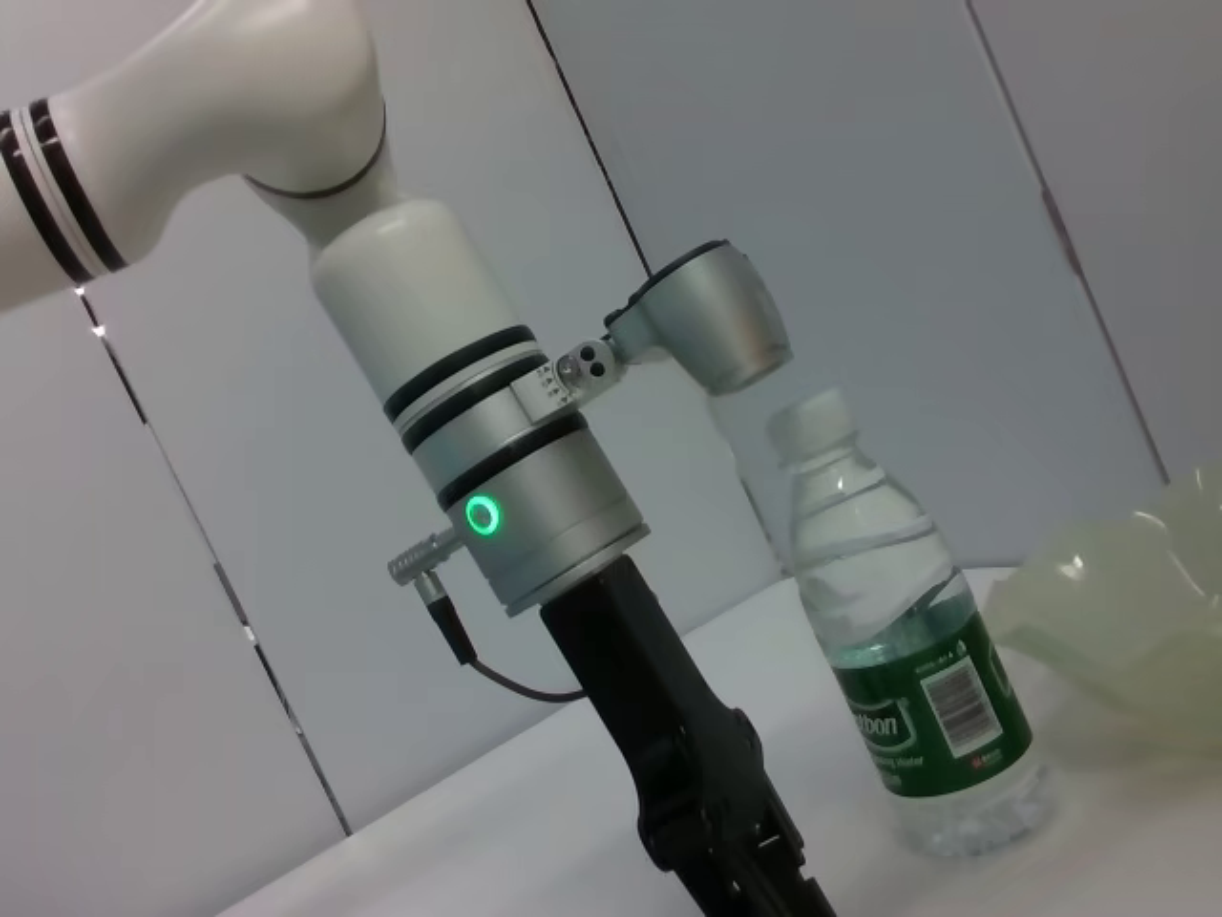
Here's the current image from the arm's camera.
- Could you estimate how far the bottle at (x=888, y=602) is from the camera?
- 412 mm.
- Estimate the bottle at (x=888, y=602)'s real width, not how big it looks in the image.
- 57 mm.
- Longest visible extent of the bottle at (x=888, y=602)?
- 174 mm.
